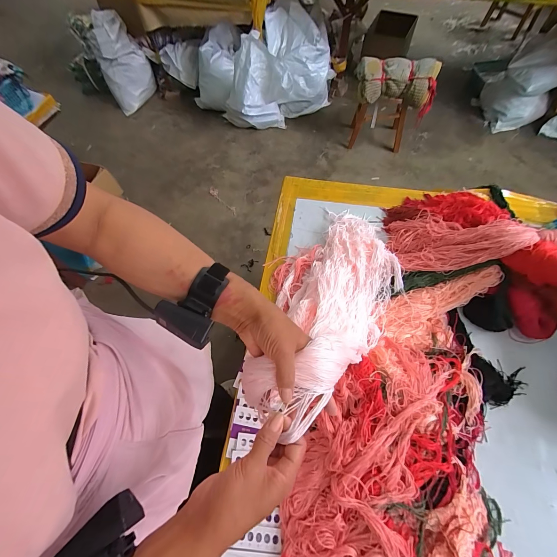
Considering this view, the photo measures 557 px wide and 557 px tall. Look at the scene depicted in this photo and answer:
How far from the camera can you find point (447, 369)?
510mm

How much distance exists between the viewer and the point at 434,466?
443 mm

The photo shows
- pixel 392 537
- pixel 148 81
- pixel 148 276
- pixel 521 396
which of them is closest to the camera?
pixel 148 276

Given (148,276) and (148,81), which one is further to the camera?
(148,81)

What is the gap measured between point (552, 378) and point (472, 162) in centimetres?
160.8

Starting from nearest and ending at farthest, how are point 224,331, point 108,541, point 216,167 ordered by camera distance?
point 108,541, point 224,331, point 216,167

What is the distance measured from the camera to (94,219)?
0.953 feet

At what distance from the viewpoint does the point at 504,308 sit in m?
0.563

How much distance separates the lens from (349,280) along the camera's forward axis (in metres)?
0.607

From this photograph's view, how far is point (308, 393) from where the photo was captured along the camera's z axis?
1.060ft

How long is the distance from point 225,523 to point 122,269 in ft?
0.898

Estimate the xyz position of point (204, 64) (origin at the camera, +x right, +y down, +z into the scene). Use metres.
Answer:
(-0.501, -1.456, 1.862)

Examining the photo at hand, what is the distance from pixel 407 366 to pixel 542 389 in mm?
275

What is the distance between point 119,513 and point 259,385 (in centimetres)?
16.5

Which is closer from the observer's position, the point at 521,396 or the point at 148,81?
the point at 521,396

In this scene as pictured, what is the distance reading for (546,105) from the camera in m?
1.754

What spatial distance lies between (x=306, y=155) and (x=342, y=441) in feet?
5.474

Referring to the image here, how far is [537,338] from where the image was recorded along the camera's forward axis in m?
0.558

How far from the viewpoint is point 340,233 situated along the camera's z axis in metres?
0.683

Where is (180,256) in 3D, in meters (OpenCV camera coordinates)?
(-0.116, -0.026, 0.324)

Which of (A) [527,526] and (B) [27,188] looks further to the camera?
(A) [527,526]

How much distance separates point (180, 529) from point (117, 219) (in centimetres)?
30.7

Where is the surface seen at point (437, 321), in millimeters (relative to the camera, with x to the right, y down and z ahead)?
(342, 92, 588)
